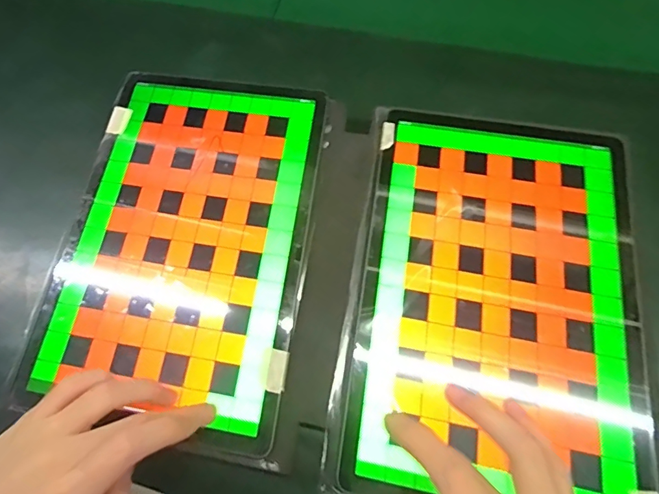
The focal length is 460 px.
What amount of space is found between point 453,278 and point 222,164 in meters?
0.178

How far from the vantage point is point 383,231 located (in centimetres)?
31.8

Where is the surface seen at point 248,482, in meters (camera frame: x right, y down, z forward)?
(-0.052, 0.143, 0.296)

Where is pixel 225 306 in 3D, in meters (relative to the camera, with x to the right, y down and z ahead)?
(-0.069, 0.038, 0.300)

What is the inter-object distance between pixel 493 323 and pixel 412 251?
0.064 meters

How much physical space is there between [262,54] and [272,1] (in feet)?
0.234

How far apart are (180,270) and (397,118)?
0.194 m

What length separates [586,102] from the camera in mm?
390

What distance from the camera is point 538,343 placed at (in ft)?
0.983

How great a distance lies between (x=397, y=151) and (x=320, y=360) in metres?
0.156

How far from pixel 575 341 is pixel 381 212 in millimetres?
138

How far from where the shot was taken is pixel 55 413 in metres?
0.237

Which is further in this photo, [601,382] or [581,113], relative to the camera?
[581,113]

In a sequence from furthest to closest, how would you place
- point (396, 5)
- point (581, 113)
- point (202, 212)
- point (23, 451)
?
point (396, 5)
point (581, 113)
point (202, 212)
point (23, 451)

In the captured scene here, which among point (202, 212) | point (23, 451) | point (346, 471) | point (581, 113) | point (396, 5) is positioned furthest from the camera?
point (396, 5)

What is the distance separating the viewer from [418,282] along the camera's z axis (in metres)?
0.309

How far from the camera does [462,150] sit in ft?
1.106

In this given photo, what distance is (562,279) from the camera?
0.311m

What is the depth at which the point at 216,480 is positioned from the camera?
294 millimetres

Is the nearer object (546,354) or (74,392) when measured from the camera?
(74,392)

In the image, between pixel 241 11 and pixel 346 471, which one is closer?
pixel 346 471

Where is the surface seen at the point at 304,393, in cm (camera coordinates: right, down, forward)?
(-1.7, 8.9, 29.6)

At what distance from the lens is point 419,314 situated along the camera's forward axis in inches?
11.95
